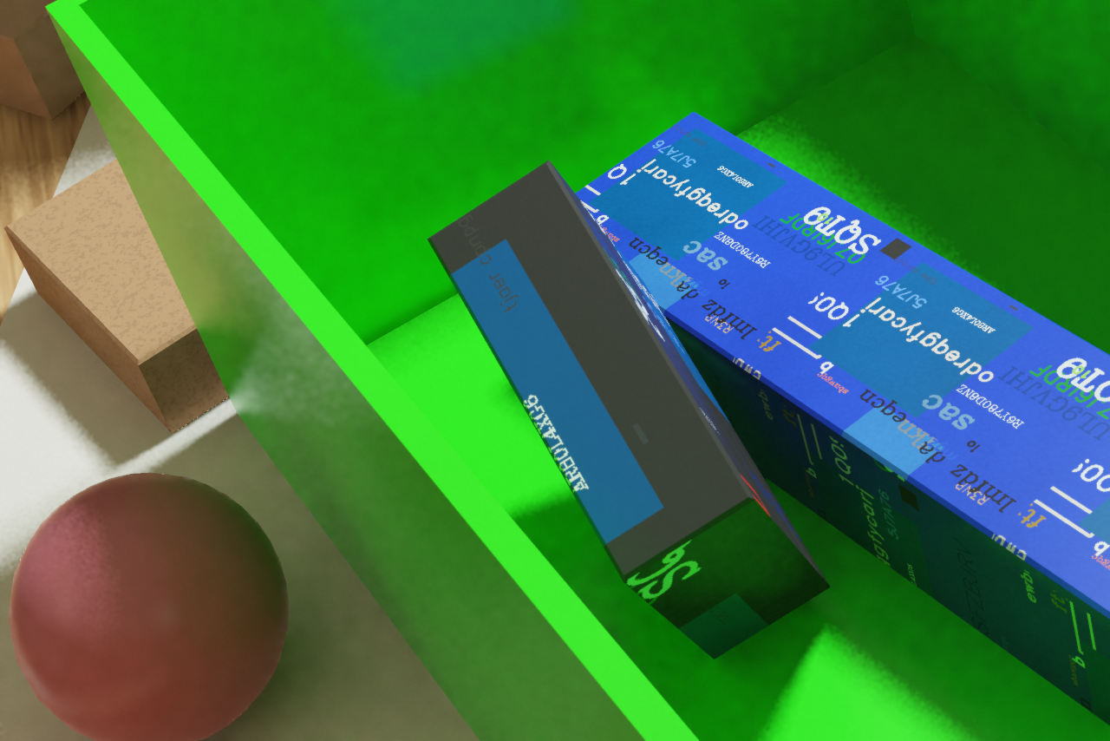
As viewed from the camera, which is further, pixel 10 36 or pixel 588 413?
pixel 10 36

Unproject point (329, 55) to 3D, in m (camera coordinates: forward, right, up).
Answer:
(0.564, -0.050, 0.069)

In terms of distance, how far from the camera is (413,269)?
1.989 ft

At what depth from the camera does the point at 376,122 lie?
1.901 ft

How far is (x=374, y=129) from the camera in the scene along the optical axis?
1.903 ft

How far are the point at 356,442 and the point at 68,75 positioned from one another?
0.994ft

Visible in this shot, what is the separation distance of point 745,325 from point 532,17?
10.2 cm

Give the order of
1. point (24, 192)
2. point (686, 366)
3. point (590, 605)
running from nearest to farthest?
point (686, 366) < point (590, 605) < point (24, 192)

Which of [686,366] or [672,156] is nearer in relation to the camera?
[686,366]

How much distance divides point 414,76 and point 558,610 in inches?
9.13

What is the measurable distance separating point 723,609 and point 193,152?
0.132 metres

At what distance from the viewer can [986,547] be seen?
0.474 m

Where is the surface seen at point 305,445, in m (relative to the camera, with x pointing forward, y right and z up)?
(0.522, -0.051, -0.015)

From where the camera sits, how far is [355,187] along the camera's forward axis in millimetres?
586

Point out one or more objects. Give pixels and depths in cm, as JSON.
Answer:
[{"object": "box", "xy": [626, 415], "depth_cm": 45.9}]

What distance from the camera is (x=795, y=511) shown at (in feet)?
1.760

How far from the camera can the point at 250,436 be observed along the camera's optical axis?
23.72 inches

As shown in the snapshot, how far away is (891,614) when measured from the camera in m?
0.510
